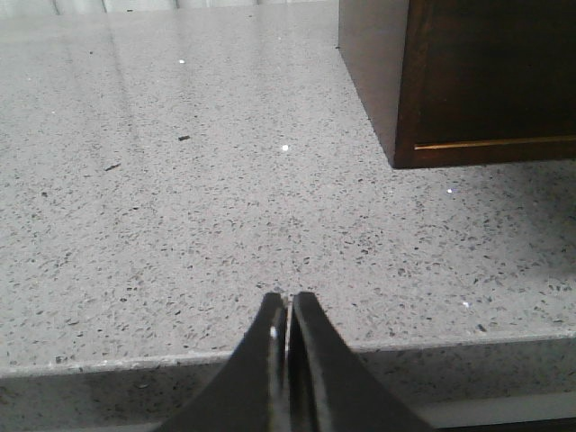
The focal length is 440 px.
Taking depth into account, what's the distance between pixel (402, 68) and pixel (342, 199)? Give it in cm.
7.5 cm

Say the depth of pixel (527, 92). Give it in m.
0.238 m

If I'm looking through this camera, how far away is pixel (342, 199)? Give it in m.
0.243 m

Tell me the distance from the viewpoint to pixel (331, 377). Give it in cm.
7.5 cm

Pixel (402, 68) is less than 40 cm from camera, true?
Yes

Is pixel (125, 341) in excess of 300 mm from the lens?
No

